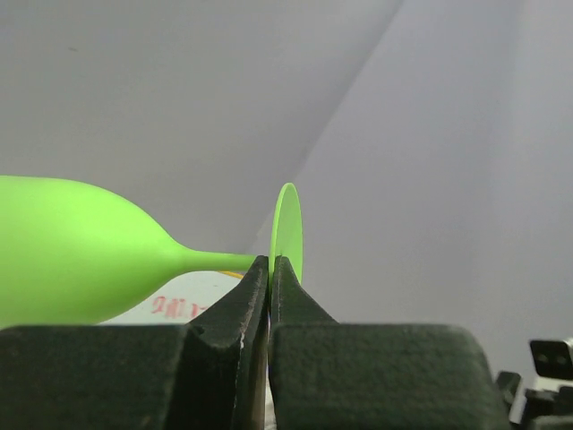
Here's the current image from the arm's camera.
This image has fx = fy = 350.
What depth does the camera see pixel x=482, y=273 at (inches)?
Looks like 29.0 in.
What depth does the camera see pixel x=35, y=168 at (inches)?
Looks like 17.2 in.
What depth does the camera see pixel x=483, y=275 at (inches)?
Looks like 29.0 in.
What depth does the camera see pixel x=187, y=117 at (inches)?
Looks like 21.9 in.
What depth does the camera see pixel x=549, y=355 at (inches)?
Looks like 15.1 in.
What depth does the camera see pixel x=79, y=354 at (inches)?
Looks like 1.3 in.
